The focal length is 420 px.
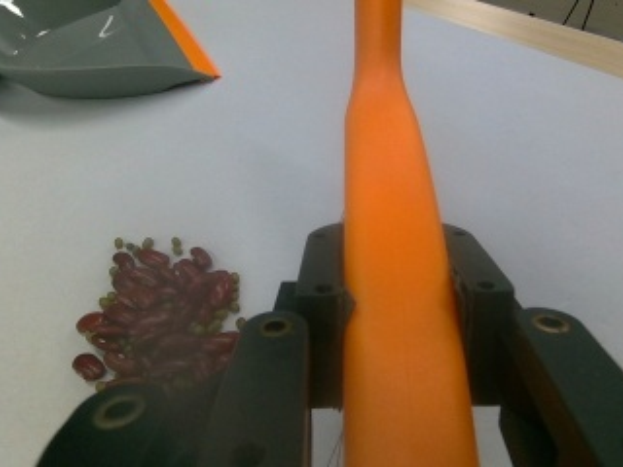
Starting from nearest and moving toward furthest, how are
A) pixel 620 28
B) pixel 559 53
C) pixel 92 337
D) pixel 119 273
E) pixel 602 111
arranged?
pixel 92 337 → pixel 119 273 → pixel 602 111 → pixel 559 53 → pixel 620 28

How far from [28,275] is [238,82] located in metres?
0.179

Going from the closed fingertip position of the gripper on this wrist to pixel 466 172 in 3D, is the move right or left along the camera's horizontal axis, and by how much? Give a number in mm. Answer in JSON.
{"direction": "right", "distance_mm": 67}

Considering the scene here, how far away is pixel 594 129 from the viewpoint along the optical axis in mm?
241

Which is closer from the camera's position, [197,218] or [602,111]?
[197,218]

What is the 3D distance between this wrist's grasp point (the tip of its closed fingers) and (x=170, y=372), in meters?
0.101

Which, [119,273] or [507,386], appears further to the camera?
[119,273]

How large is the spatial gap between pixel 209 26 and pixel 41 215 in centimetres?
22.3

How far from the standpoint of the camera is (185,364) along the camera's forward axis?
16.6 centimetres

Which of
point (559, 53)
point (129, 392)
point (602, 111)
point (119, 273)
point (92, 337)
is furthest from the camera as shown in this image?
point (559, 53)

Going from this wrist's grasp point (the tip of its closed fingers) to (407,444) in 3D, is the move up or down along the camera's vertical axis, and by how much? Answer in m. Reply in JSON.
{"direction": "down", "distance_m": 0.027}

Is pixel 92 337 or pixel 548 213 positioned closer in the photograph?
pixel 92 337

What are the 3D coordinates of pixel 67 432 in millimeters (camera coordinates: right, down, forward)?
(-30, 25, 55)

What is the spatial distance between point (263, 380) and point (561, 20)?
145.5 centimetres

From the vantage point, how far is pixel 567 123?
9.71 inches

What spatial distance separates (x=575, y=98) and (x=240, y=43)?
0.252 m

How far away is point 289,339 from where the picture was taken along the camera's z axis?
6.8cm

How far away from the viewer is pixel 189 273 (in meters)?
0.197

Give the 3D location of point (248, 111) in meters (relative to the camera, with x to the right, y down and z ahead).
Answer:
(-0.041, -0.080, 0.281)

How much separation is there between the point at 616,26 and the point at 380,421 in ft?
4.726

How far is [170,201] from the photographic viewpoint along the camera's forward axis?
0.765ft

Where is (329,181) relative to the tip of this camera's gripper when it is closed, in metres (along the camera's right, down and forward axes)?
(-0.008, -0.035, 0.121)

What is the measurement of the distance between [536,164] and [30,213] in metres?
0.276

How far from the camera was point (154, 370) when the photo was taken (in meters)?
0.167

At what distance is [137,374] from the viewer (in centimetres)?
16.8

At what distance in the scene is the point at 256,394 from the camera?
56 mm

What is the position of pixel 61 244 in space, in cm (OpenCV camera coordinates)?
(-12.3, 0.5, 21.9)
